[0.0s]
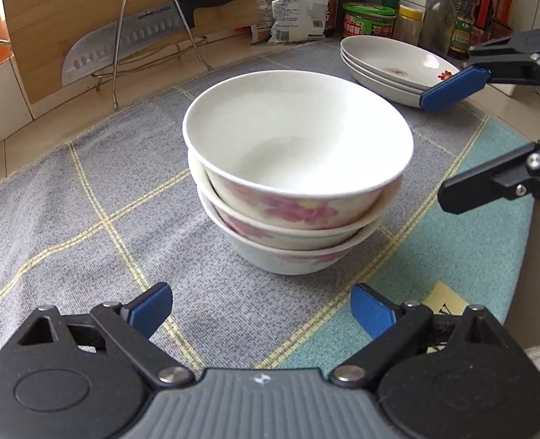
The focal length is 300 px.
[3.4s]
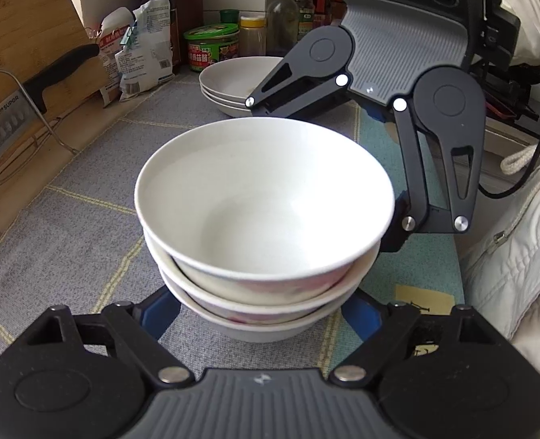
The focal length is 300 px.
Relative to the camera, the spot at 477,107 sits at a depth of 4.5 inches.
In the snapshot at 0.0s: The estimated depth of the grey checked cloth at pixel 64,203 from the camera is 8.4 inches.
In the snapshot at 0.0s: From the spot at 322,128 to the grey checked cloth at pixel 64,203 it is 8.5 inches.
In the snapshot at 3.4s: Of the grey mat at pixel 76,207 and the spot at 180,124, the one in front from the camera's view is the grey mat at pixel 76,207.
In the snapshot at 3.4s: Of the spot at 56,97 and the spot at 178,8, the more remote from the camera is the spot at 178,8.
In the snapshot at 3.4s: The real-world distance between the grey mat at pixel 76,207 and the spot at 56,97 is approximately 6.1 inches.
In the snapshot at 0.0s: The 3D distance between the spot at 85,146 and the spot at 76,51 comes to 4.6 inches.
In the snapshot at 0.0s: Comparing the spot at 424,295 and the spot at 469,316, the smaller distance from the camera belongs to the spot at 469,316.
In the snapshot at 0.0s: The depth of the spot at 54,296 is 6.3 inches.
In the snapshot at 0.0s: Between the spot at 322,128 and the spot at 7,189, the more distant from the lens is the spot at 7,189.
